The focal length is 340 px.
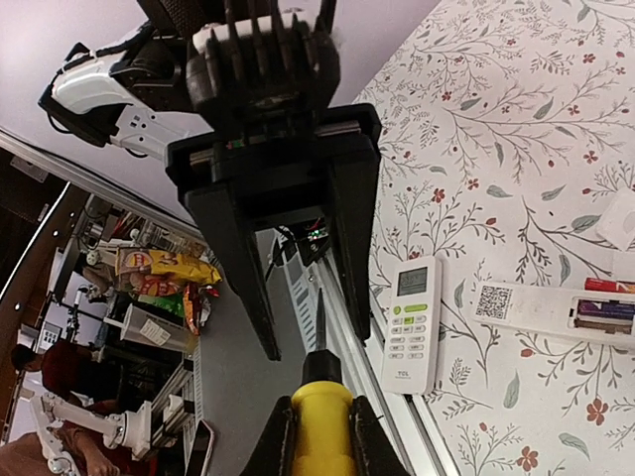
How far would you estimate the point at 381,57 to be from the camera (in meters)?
0.625

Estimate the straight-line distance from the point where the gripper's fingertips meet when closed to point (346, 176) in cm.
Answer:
9.0

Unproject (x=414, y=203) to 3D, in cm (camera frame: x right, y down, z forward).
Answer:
(11.5, -4.0, 39.7)

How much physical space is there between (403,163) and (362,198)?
0.329 metres

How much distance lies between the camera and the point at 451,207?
1.147 ft

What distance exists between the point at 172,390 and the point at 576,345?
835 millimetres

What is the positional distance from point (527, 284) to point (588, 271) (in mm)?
56

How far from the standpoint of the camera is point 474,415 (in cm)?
23.6

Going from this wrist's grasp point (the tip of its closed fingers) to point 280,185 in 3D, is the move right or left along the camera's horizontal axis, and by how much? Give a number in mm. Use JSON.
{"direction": "left", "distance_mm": 18}

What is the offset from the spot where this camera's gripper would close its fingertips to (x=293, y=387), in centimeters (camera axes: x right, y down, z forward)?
(-3.6, 15.1, 33.3)

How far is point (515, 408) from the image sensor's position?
0.695 feet

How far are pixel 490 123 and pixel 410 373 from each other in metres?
0.288

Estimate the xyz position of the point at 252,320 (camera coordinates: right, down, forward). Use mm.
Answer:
(-28, 36, 139)

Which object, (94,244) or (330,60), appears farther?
(94,244)

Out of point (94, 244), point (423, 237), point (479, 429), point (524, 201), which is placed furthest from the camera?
point (94, 244)

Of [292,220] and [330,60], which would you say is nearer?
[330,60]

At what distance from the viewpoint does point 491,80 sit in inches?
14.40

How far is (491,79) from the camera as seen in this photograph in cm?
36.6

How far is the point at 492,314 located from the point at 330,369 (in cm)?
20.2

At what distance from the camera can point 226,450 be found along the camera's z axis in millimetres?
485

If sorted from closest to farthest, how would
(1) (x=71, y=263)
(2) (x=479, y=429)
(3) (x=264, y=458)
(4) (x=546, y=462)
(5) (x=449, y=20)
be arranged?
(3) (x=264, y=458) < (4) (x=546, y=462) < (2) (x=479, y=429) < (5) (x=449, y=20) < (1) (x=71, y=263)

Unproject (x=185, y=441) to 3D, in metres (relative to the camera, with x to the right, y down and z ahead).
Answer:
(-0.294, 0.452, 0.613)

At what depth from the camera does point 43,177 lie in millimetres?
664

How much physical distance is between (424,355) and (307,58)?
0.915 ft

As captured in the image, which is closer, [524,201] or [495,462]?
[495,462]

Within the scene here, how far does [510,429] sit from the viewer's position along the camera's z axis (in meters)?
0.206

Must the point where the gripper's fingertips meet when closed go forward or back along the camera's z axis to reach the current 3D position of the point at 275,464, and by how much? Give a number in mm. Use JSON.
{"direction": "back", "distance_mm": 35}
